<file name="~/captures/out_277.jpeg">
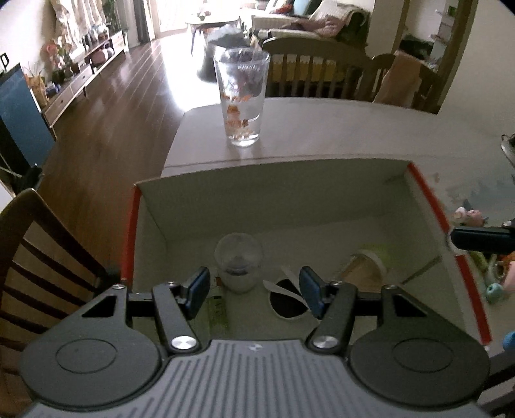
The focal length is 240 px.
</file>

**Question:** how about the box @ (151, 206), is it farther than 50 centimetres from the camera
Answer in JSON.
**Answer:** {"value": false}

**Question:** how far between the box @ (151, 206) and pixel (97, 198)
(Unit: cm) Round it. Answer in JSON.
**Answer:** {"value_cm": 139}

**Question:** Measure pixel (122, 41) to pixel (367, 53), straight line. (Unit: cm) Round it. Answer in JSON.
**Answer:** {"value_cm": 362}

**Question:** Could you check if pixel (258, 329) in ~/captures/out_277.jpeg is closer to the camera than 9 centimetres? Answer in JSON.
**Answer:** {"value": false}

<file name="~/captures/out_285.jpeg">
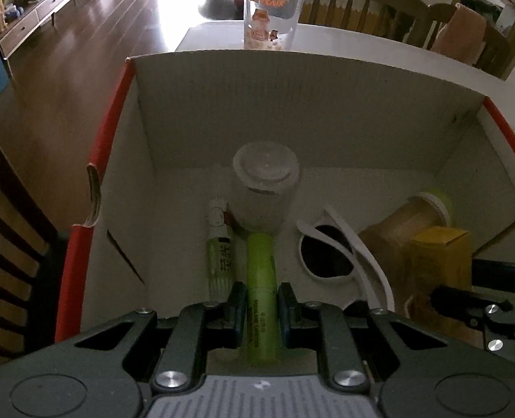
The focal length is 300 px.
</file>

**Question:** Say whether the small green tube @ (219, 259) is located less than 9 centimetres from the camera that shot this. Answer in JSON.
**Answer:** {"value": false}

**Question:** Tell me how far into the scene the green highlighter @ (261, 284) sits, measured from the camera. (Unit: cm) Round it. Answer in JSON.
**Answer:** {"value_cm": 15}

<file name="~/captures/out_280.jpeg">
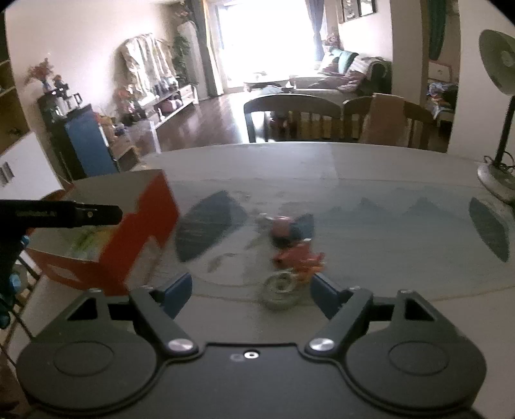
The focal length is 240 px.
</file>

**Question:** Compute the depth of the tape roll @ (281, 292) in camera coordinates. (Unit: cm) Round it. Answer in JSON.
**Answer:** {"value_cm": 29}

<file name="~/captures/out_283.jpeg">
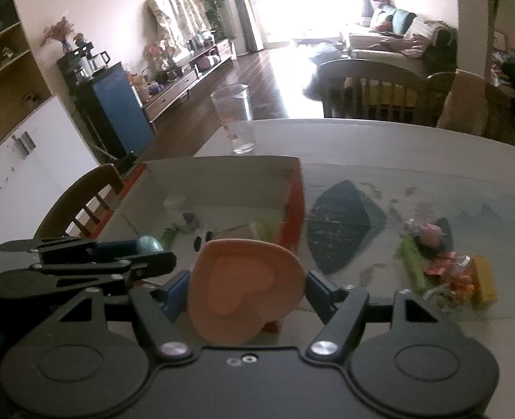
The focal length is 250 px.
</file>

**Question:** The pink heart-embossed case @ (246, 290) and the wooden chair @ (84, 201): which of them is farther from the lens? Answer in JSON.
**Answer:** {"value": "wooden chair"}

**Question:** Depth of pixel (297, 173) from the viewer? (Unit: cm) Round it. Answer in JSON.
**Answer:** {"value_cm": 33}

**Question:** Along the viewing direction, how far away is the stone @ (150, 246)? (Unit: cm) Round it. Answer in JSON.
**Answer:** {"value_cm": 20}

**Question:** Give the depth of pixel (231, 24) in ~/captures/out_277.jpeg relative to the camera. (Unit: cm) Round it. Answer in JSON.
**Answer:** {"value_cm": 224}

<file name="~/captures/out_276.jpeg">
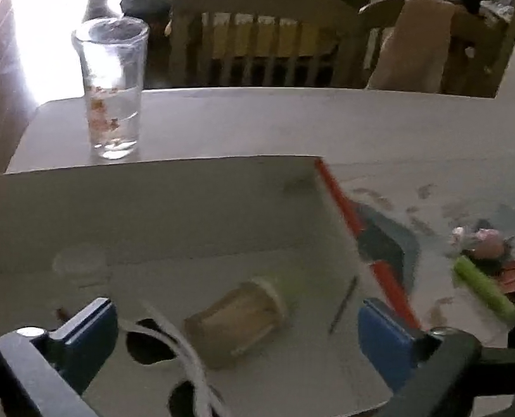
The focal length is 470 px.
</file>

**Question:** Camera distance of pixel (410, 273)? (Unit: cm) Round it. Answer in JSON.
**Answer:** {"value_cm": 45}

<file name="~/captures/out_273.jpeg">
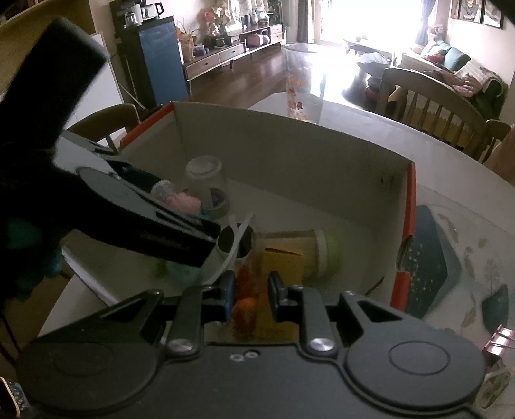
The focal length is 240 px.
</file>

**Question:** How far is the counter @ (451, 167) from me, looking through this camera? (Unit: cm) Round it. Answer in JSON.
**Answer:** {"value_cm": 33}

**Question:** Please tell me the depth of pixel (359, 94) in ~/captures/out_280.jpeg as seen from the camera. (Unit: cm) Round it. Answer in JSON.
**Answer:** {"value_cm": 157}

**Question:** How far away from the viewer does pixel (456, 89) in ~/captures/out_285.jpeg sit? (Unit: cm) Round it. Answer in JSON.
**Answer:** {"value_cm": 19}

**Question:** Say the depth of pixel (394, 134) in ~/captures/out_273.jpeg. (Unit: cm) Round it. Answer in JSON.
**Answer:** {"value_cm": 39}

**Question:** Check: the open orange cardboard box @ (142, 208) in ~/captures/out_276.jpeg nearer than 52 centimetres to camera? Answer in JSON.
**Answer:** {"value": true}

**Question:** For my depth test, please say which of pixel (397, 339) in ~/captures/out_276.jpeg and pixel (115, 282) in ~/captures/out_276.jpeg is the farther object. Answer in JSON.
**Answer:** {"value": "pixel (115, 282) in ~/captures/out_276.jpeg"}

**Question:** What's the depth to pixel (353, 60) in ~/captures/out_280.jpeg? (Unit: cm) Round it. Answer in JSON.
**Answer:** {"value_cm": 202}

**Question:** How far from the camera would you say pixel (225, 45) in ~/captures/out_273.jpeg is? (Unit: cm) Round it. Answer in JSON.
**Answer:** {"value_cm": 236}

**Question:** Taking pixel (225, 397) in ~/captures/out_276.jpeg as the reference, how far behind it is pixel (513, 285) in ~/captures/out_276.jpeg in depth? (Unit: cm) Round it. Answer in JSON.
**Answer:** {"value_cm": 11}

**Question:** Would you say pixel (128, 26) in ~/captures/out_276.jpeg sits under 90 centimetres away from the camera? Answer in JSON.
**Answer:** {"value": true}

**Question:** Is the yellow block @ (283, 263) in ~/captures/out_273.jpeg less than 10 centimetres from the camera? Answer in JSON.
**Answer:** {"value": false}

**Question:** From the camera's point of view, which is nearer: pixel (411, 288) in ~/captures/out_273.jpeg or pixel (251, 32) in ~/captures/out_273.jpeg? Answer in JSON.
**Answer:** {"value": "pixel (411, 288) in ~/captures/out_273.jpeg"}

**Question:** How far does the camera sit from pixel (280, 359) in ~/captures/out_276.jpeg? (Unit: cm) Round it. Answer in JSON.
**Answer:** {"value_cm": 36}

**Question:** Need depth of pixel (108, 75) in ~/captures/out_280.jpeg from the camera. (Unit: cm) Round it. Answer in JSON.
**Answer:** {"value_cm": 231}

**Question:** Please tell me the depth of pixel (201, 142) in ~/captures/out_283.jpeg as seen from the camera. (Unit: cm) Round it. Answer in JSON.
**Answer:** {"value_cm": 219}

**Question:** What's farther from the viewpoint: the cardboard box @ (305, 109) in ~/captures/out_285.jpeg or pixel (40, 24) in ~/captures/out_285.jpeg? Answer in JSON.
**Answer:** {"value": "pixel (40, 24) in ~/captures/out_285.jpeg"}

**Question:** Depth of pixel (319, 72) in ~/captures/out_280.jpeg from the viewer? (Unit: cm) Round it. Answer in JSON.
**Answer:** {"value_cm": 288}

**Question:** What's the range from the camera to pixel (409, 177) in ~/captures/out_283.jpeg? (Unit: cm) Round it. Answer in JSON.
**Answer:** {"value_cm": 42}

